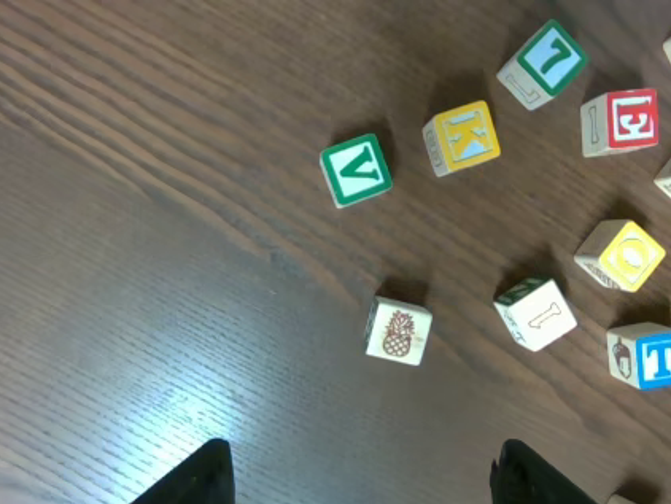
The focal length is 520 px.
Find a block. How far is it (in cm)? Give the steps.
Location: (544, 65)
Opposite edges: (523, 47), (564, 88)
Apparent size = sqrt((564 - 523)^2 + (88 - 47)^2) = 58 px
Real size ≈ 3.0 cm
Depth = focal length * real size / apparent size = 520 * 3.0 / 58 = 26.9 cm
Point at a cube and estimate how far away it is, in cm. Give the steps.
Location: (619, 255)
Opposite edges: (592, 232), (648, 279)
Apparent size = sqrt((648 - 592)^2 + (279 - 232)^2) = 73 px
Real size ≈ 4.0 cm
Depth = focal length * real size / apparent size = 520 * 4.0 / 73 = 28.5 cm
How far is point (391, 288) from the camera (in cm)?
30.7
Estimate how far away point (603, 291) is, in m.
0.318
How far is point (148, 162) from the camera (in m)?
0.289
